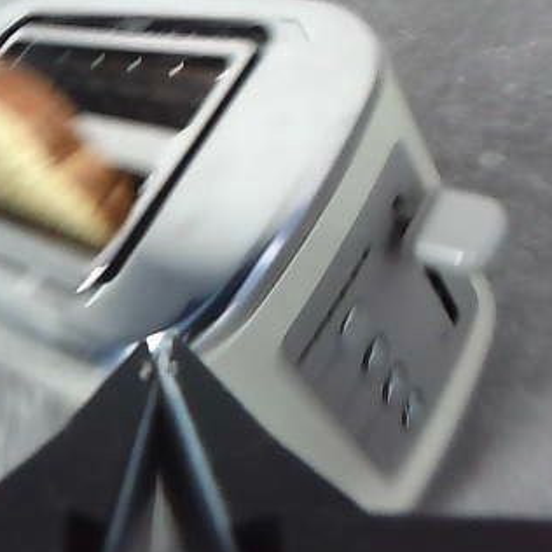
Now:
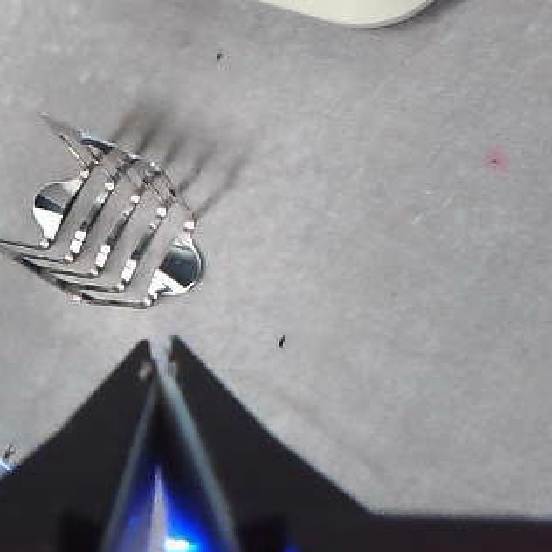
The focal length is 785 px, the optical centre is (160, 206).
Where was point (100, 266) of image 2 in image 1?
out of view
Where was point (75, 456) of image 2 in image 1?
on the gripper
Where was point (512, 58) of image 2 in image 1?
out of view
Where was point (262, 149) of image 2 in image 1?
out of view
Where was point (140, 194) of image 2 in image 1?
out of view
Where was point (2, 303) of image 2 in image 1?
out of view
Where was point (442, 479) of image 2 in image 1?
out of view
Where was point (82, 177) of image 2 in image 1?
out of view
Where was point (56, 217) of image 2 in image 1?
out of view
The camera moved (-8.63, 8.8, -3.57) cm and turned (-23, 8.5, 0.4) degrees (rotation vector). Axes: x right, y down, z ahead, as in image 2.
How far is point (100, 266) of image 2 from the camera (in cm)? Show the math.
Same point in image 1: out of view, so can't triangulate
Depth by eye ≈ 43.8 cm
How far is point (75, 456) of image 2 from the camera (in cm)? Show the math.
Same point in image 1: it moves with the camera, so can't triangulate
Depth by eye ≈ 9.0 cm
